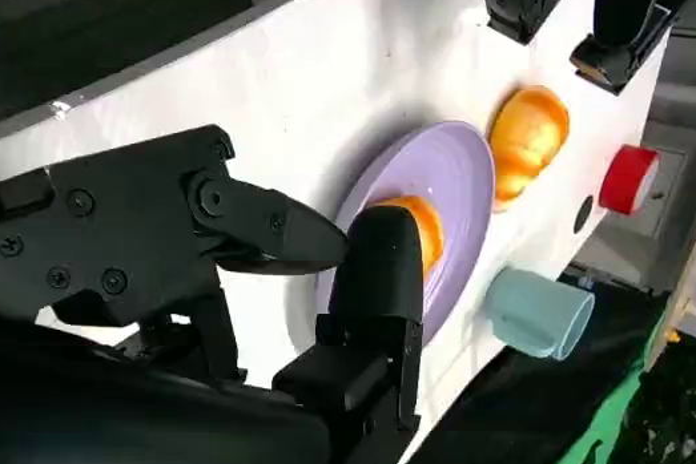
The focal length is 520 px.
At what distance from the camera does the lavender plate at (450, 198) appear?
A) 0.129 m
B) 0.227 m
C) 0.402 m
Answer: C
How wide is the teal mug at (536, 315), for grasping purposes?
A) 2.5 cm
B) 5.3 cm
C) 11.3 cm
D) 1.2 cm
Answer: C
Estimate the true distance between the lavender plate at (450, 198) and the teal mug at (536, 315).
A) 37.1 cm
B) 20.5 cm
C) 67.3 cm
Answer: B
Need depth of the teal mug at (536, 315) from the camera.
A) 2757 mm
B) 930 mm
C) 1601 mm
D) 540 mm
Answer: D
